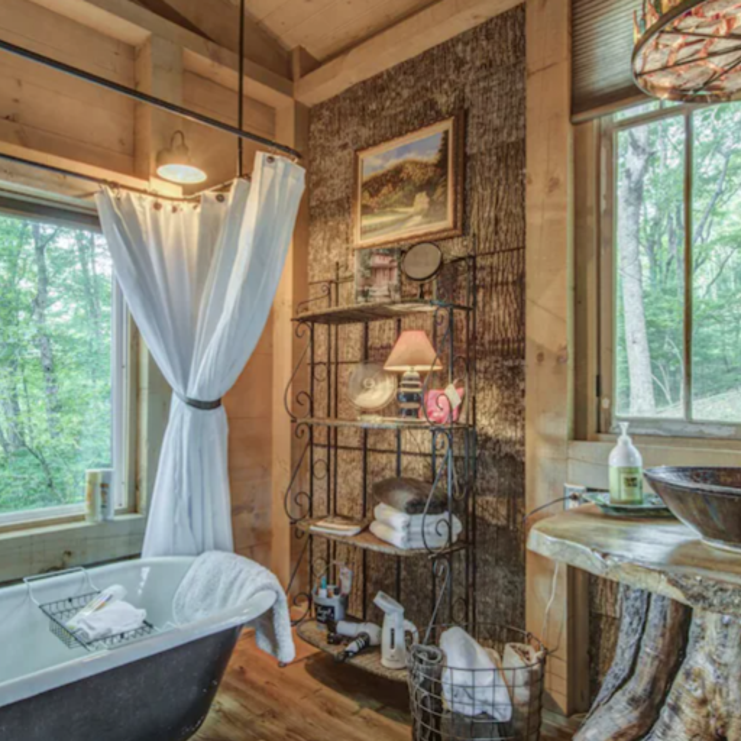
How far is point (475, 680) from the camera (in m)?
1.813
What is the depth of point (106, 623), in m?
1.919
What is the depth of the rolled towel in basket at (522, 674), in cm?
183.4
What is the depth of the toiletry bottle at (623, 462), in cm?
158.7
